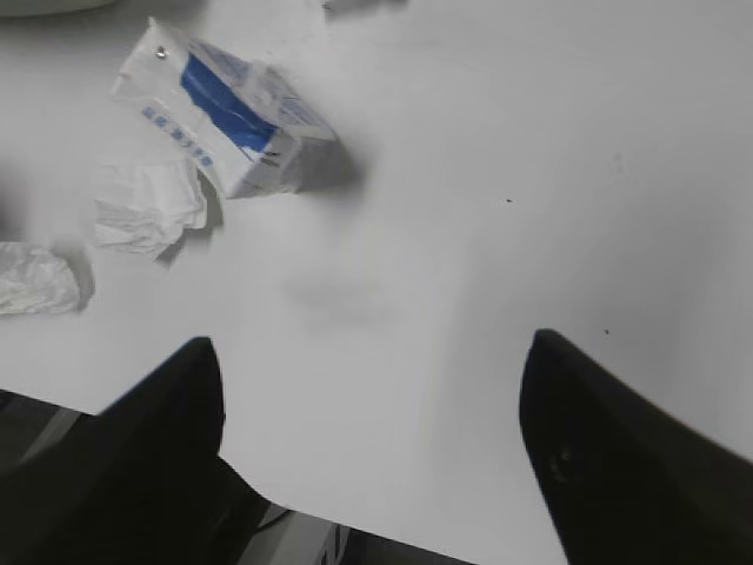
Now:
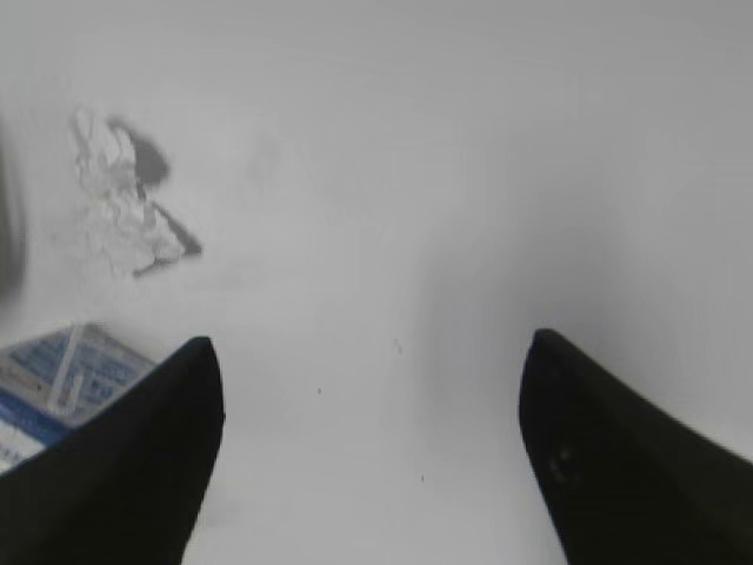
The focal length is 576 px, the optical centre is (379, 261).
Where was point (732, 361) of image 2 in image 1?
out of view
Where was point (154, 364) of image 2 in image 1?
[320, 122]
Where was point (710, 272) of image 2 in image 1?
out of view
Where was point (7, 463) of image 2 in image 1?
[173, 140]
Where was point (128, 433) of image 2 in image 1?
on the gripper
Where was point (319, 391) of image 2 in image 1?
[498, 190]
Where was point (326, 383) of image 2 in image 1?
[509, 182]
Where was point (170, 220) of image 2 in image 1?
out of view
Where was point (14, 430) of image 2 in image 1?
[187, 101]
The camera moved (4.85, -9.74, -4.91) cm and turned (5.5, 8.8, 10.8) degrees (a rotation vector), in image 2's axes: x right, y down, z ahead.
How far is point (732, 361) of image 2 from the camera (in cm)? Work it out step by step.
Same point in image 1: out of view, so can't triangulate
Estimated depth ≈ 37.2 cm
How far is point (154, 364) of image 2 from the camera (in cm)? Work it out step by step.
Same point in image 1: (320, 122)
Lens distortion: small
Corrected for the turn = (320, 122) rotated by (-5.5, -8.8, -10.8) degrees = (210, 198)
Parallax in y = 198 − 364 = -166 px
Pixels from centre = 198 − 261 = -63 px
Depth = (focal length × move down − pixels from centre × move ahead) ÷ parallax = (576 × (-9.74) − (-63) × (-4.91)) ÷ (-166) = (-5610.24 − 309.33) ÷ (-166) = -5919.57 ÷ (-166) = 35.7 cm
